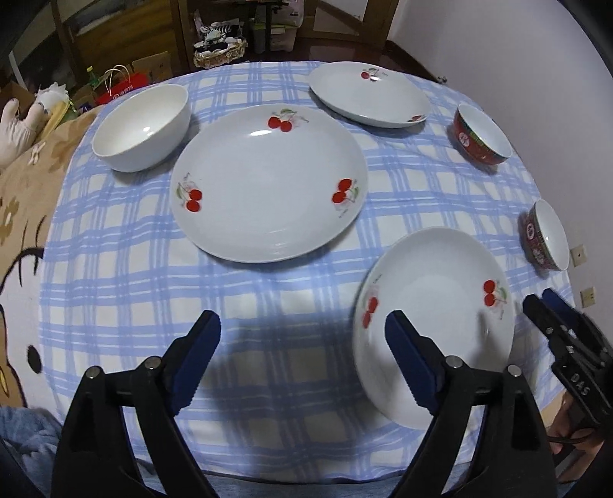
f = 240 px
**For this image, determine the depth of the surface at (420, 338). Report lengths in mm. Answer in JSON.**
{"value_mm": 81}

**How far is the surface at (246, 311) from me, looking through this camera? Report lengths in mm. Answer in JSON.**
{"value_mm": 185}

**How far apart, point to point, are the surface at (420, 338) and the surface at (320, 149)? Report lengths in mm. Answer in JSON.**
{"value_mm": 218}

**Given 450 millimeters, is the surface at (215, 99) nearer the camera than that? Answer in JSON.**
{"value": true}

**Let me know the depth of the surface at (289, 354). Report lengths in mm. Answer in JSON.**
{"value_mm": 175}

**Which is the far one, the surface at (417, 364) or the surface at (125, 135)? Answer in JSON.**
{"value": "surface at (125, 135)"}

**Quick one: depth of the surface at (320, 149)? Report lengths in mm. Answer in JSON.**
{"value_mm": 242}

